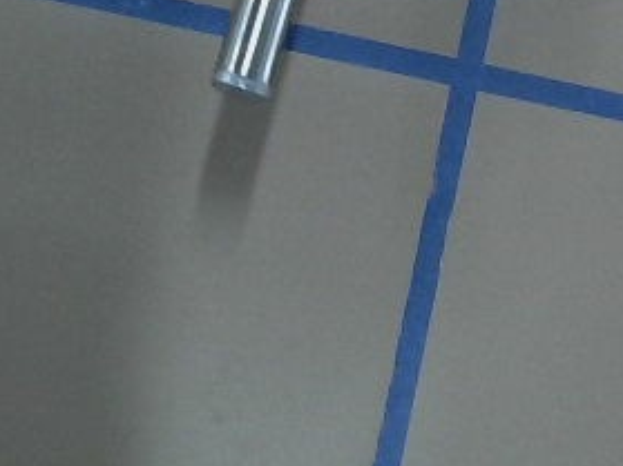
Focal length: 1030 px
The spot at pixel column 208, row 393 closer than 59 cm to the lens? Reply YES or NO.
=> YES
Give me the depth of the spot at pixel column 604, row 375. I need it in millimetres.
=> In camera coordinates, the spot at pixel column 604, row 375 has a depth of 379 mm.
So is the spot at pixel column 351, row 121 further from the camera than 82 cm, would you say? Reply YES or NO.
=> NO
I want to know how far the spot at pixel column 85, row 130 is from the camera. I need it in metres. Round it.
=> The range from the camera to the spot at pixel column 85, row 130 is 0.36 m.
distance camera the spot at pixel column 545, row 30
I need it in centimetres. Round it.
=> Relative to the camera, the spot at pixel column 545, row 30 sits at a depth of 37 cm.
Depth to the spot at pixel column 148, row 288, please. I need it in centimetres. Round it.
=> The estimated depth of the spot at pixel column 148, row 288 from the camera is 37 cm.
